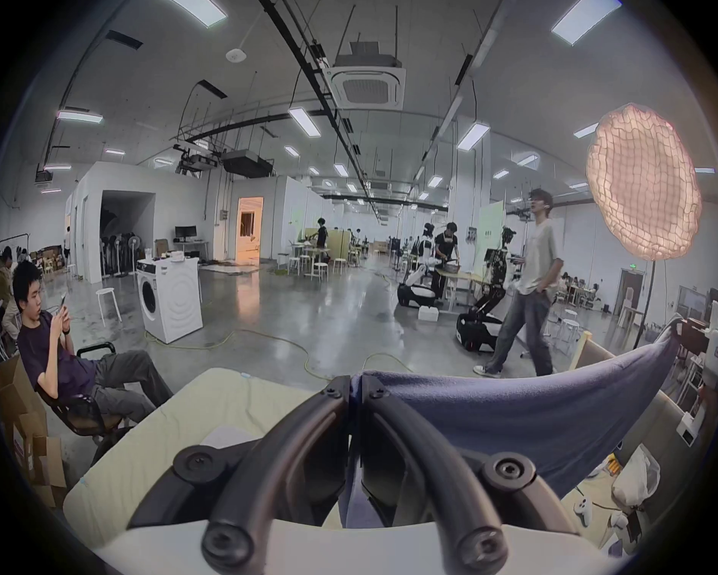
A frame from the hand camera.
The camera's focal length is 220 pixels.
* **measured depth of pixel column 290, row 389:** 0.886 m.
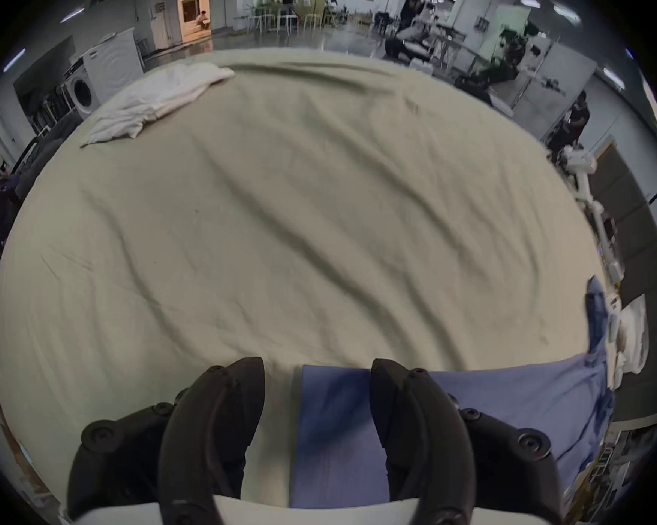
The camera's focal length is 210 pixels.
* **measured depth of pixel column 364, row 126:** 0.214 m.
